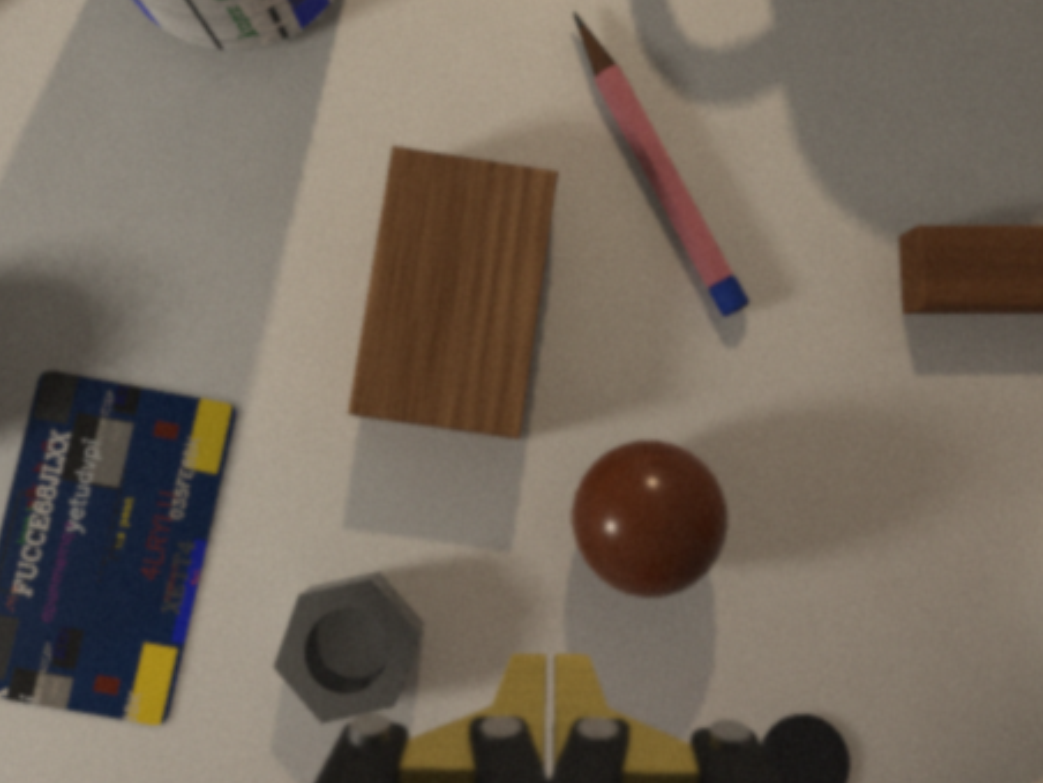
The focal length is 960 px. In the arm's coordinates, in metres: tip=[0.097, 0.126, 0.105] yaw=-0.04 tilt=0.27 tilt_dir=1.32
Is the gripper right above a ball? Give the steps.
Ball: pixel (649, 518)
Where the gripper would land: (524, 590)
Offset right in the picture ≈ 0.028 m
Offset up in the picture ≈ 0.022 m
Picture right, in the arm's axes = (cos(yaw), sin(yaw)) = (cos(-0.04), sin(-0.04)) = (0.999, -0.040)
Picture up, in the arm's axes = (-sin(yaw), cos(yaw)) = (0.040, 0.999)
Move = offset right · picture right + offset up · picture up = 0.028 · (0.999, -0.040) + 0.022 · (0.040, 0.999) = (0.029, 0.021) m
Goal = tip + move = (0.097, 0.126) + (0.029, 0.021) = (0.126, 0.147) m
Length of the move = √(0.029² + 0.021²) = 0.036 m
Lined up (within 0.02 m)? 0.036 ≥ 0.02, so no
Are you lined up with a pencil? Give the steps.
Pencil: pixel (663, 176)
Where the gripper would land: (524, 590)
Offset right in the picture ≈ 0.036 m
Offset up in the picture ≈ 0.115 m
Picture right, in the arm's axes = (cos(yaw), sin(yaw)) = (cos(-0.04), sin(-0.04)) = (0.999, -0.040)
Picture up, in the arm's axes = (-sin(yaw), cos(yaw)) = (0.040, 0.999)
Move = offset right · picture right + offset up · picture up = 0.036 · (0.999, -0.040) + 0.115 · (0.040, 0.999) = (0.041, 0.113) m
Goal = tip + move = (0.097, 0.126) + (0.041, 0.113) = (0.138, 0.239) m
Length of the move = √(0.041² + 0.113²) = 0.120 m
Lined up (within 0.02 m)? 0.120 ≥ 0.02, so no
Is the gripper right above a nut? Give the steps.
Nut: pixel (331, 684)
Where the gripper would land: (524, 590)
Offset right in the picture ≈ -0.049 m
Offset up in the picture ≈ -0.022 m
Picture right, in the arm's axes = (cos(yaw), sin(yaw)) = (cos(-0.04), sin(-0.04)) = (0.999, -0.040)
Picture up, in the arm's axes = (-sin(yaw), cos(yaw)) = (0.040, 0.999)
Move = offset right · picture right + offset up · picture up = -0.049 · (0.999, -0.040) + (-0.022) · (0.040, 0.999) = (-0.050, -0.020) m
Goal = tip + move = (0.097, 0.126) + (-0.050, -0.020) = (0.047, 0.106) m
Length of the move = √((-0.050)² + (-0.020)²) = 0.054 m
Lined up (within 0.02 m)? 0.054 ≥ 0.02, so no
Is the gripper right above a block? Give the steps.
Block: pixel (453, 294)
Where the gripper would land: (524, 590)
Offset right in the picture ≈ -0.020 m
Offset up in the picture ≈ 0.077 m
Picture right, in the arm's axes = (cos(yaw), sin(yaw)) = (cos(-0.04), sin(-0.04)) = (0.999, -0.040)
Picture up, in the arm's axes = (-sin(yaw), cos(yaw)) = (0.040, 0.999)
Move = offset right · picture right + offset up · picture up = -0.020 · (0.999, -0.040) + 0.077 · (0.040, 0.999) = (-0.017, 0.078) m
Goal = tip + move = (0.097, 0.126) + (-0.017, 0.078) = (0.080, 0.204) m
Length of the move = √((-0.017)² + 0.078²) = 0.080 m
Lined up (within 0.02 m)? 0.080 ≥ 0.02, so no
